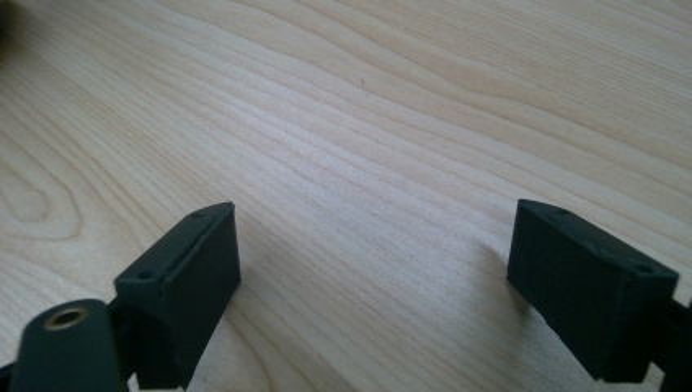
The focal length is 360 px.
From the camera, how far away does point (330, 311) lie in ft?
0.44

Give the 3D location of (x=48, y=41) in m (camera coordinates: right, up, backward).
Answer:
(-0.163, 0.085, -0.194)

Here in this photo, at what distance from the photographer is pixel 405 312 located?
0.13 meters

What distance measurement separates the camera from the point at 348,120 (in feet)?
0.55

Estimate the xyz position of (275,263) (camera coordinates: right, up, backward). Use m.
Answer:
(-0.028, -0.027, -0.141)

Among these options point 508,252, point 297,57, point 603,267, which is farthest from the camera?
point 297,57

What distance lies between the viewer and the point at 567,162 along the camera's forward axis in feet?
0.51

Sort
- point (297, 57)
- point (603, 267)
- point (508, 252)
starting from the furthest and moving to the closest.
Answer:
point (297, 57)
point (508, 252)
point (603, 267)

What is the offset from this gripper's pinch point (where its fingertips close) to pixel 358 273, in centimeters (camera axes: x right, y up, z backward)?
(-0.4, -2.4, -2.6)

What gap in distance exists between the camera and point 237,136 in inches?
6.50

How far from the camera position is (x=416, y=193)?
15.1 centimetres

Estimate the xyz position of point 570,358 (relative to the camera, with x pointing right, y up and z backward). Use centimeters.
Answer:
(7.9, -5.7, -12.4)

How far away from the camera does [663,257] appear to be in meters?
0.14

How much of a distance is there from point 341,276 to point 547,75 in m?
0.14

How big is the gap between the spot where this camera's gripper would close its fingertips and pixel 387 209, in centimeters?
3.7

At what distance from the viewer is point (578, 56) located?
179 mm

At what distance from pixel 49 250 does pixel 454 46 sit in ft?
0.69

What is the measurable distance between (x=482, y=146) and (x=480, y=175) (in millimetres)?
15

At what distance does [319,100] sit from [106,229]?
10.9 centimetres

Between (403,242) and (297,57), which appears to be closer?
(403,242)

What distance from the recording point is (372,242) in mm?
143

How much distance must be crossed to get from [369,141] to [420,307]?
0.07 metres

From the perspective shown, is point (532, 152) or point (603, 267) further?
point (532, 152)

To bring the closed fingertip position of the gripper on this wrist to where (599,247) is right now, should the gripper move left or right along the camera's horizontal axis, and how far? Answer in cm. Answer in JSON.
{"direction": "right", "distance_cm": 4.2}

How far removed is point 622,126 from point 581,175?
3.5cm

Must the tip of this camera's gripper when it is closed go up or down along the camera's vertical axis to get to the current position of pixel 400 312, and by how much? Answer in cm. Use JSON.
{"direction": "down", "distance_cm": 3.7}
